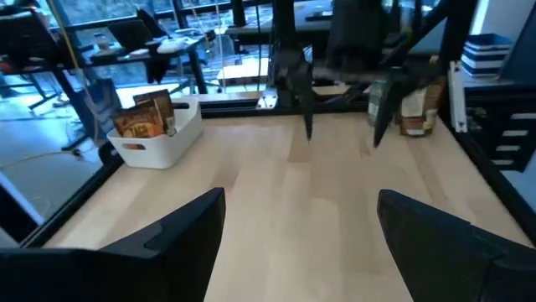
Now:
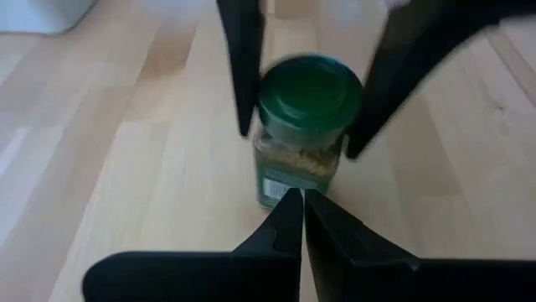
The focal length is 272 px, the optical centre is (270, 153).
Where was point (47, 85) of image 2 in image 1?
[157, 198]
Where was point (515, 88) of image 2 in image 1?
hidden
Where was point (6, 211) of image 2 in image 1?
hidden
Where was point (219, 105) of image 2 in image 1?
[247, 214]
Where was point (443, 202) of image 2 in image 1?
[367, 278]
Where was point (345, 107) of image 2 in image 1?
moved
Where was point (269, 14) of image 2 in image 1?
[284, 159]
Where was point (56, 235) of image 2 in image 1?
hidden
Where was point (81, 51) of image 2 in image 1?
[176, 179]
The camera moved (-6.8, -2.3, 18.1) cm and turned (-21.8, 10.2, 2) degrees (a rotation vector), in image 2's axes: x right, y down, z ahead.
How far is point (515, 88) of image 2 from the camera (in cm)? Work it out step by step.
Same point in image 1: hidden, so can't triangulate
Depth by eye ≈ 25.5 cm
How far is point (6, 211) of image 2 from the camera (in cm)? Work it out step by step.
Same point in image 1: hidden, so can't triangulate
Depth by eye ≈ 20.1 cm
